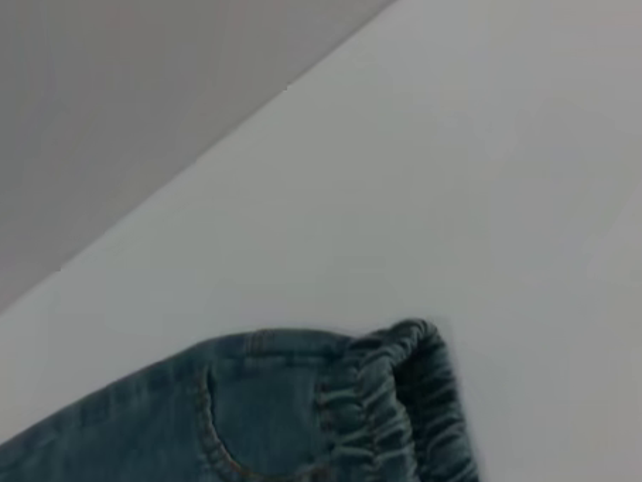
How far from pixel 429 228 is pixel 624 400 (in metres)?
0.123

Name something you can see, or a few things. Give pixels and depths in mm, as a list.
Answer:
- waist [402, 461]: 334 mm

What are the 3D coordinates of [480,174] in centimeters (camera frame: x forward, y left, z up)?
(39.7, -7.3, 3.1)

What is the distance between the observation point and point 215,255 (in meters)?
0.491

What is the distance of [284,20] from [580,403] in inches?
10.17

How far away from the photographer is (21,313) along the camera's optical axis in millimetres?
598

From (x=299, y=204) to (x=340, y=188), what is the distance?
0.027 m

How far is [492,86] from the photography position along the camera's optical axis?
1.356 ft

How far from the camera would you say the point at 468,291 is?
1.227 feet

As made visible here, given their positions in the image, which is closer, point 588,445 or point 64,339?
point 588,445

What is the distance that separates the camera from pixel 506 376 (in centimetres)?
34.6

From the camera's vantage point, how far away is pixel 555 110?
0.385m

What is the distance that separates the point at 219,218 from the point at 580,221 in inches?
8.73

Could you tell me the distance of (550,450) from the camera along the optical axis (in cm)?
32.3

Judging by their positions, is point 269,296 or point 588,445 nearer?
point 588,445

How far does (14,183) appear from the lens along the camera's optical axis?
0.516m

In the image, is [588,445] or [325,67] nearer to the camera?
[588,445]

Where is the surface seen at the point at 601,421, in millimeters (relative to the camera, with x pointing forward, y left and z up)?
(316, -102, -66)
